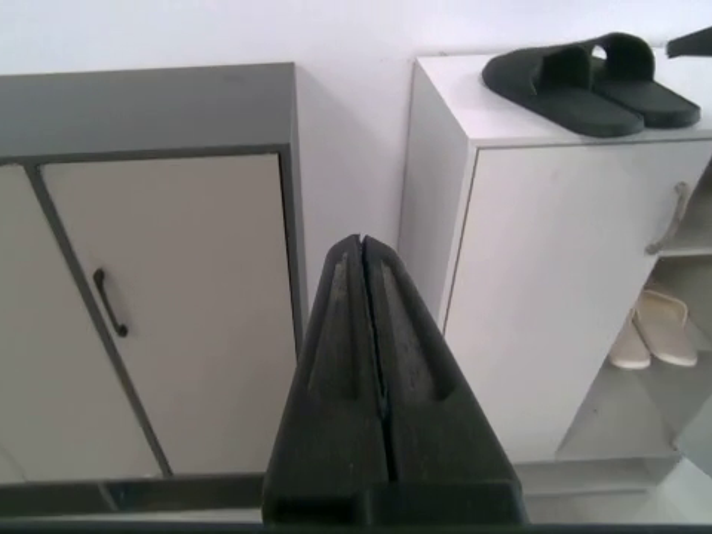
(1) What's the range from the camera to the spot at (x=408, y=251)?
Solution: 0.855 m
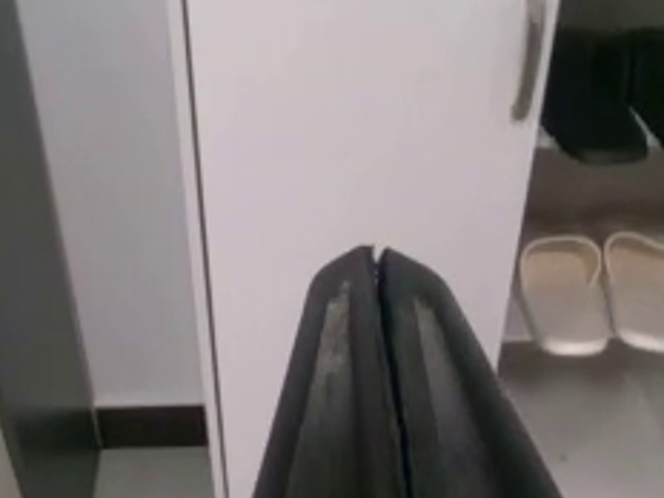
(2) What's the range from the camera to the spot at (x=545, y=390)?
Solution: 1.195 m
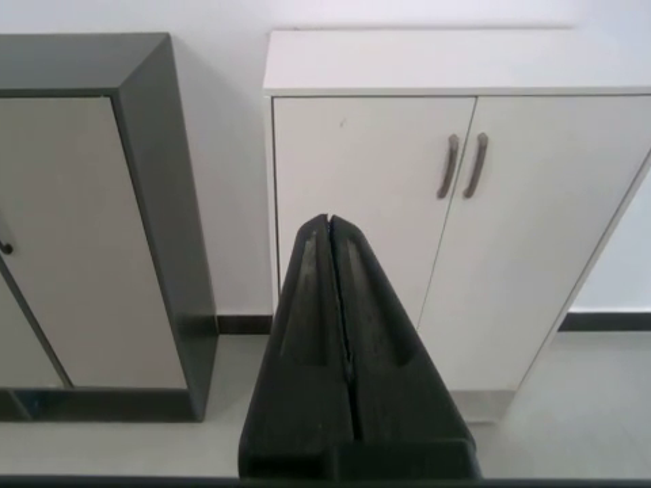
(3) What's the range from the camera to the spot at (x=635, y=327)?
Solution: 1.398 m
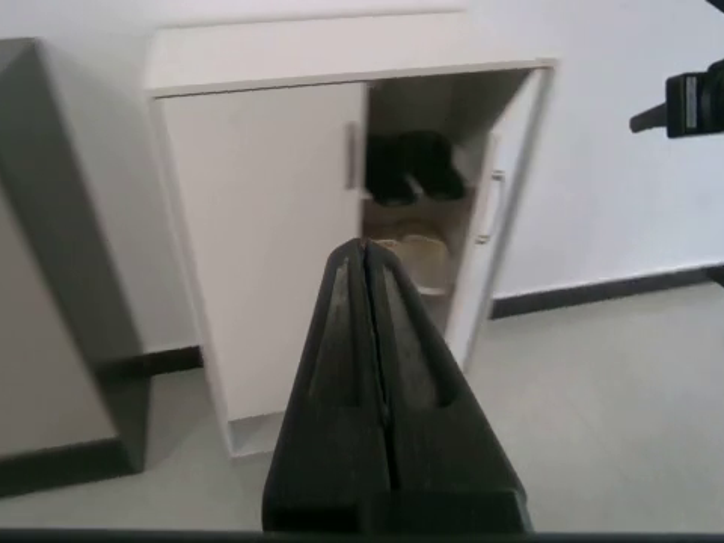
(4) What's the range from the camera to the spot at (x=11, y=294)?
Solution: 0.697 m
